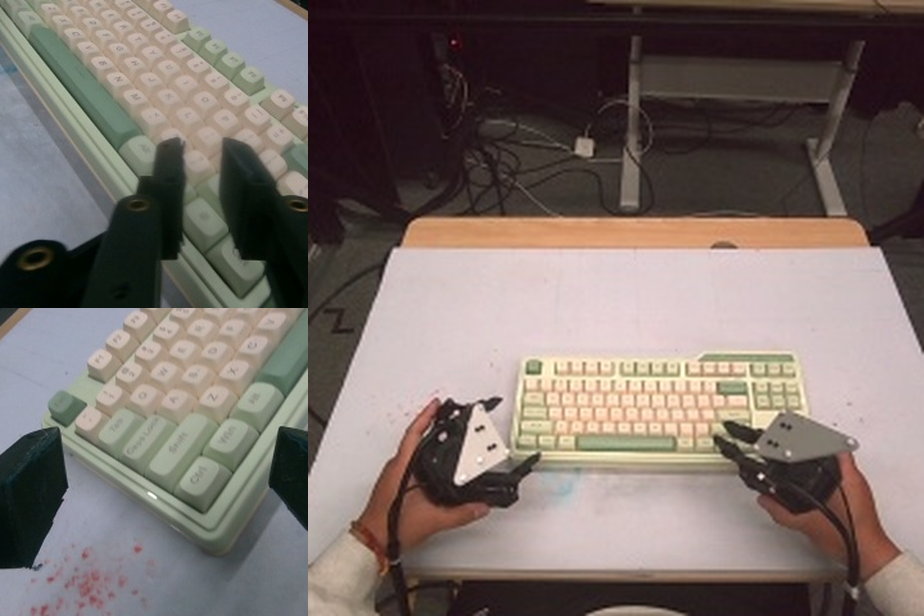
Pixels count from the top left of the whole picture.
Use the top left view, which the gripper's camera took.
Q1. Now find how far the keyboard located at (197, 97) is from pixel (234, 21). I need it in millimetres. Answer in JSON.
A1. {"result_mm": 213}

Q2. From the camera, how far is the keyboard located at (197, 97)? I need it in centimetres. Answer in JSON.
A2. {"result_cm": 18.0}

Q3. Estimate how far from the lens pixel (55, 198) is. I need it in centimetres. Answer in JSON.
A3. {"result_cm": 15.6}

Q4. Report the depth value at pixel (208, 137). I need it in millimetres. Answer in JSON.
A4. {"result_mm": 159}

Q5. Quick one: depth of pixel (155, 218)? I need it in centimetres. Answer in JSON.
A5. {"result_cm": 6.7}

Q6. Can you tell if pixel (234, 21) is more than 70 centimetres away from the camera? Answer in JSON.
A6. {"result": false}

